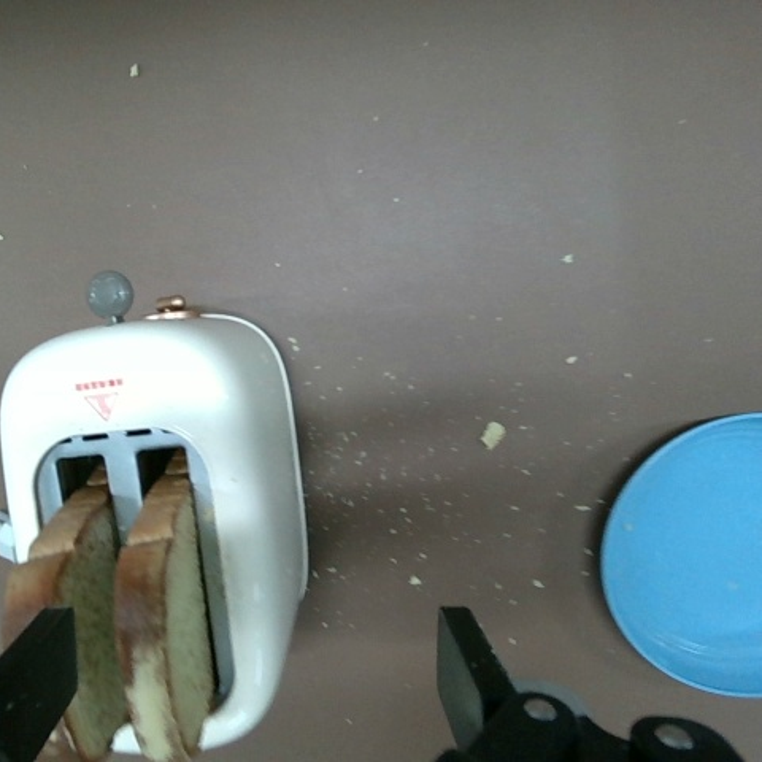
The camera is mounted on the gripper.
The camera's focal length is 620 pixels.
gripper advance to level with the white toaster = 131mm
approach-axis distance from the fingertips to the slice at (162, 635) = 62mm
distance from fingertips to the blue plate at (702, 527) = 396mm
alignment offset from the gripper's centerline to the slice at (162, 635) = 40mm to the left / 36mm down
